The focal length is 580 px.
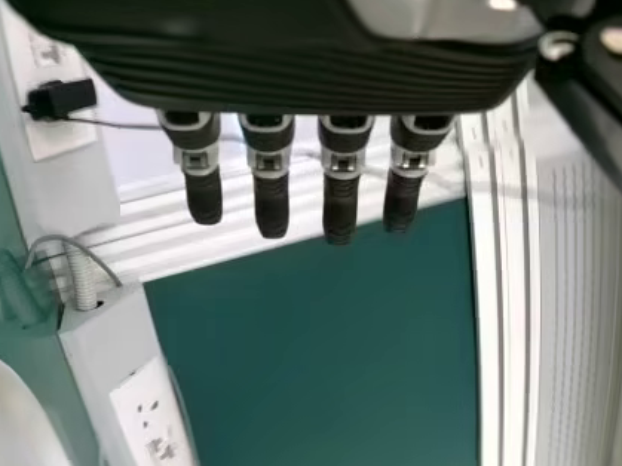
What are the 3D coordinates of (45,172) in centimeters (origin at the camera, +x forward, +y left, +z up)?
(44.1, 21.4, 4.8)

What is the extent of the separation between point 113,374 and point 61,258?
0.367 ft

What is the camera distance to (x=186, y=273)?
57.7 cm

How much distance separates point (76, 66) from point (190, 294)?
250mm

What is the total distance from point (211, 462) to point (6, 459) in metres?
0.41

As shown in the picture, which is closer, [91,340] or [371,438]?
[91,340]

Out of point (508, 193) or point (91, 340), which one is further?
point (508, 193)

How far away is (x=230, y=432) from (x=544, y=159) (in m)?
0.54

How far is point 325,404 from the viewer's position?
67.8cm

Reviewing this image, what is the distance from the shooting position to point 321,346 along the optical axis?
661mm

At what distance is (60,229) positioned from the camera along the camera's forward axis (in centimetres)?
45.7

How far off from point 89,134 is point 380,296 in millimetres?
376

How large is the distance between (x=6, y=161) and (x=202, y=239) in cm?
21.9

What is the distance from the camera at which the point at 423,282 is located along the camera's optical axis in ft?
2.32

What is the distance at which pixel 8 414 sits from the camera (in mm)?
245

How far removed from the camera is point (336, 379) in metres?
0.68

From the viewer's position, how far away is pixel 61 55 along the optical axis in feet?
1.48

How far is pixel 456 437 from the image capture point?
0.79 meters

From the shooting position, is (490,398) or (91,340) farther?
(490,398)

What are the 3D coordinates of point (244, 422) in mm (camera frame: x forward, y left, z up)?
(633, 75, -213)

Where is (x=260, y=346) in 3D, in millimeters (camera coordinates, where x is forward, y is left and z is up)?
(626, 55, -123)
